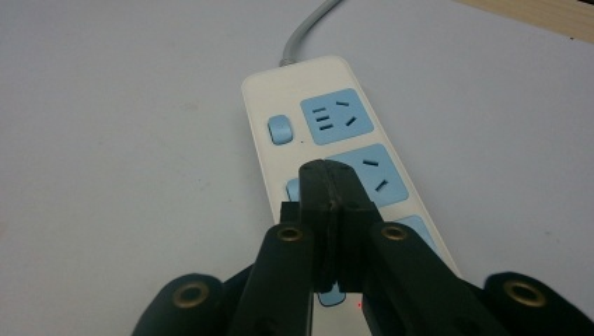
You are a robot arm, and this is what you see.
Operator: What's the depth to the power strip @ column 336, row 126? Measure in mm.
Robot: about 169 millimeters
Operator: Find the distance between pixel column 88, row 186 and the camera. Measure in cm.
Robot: about 19.5 centimeters
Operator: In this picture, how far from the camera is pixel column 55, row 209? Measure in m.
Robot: about 0.188 meters
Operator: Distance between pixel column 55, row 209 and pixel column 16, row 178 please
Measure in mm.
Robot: about 43 millimeters
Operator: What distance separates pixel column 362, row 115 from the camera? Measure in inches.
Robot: about 6.8 inches
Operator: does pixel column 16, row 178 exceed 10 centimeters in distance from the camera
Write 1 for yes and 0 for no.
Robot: 1
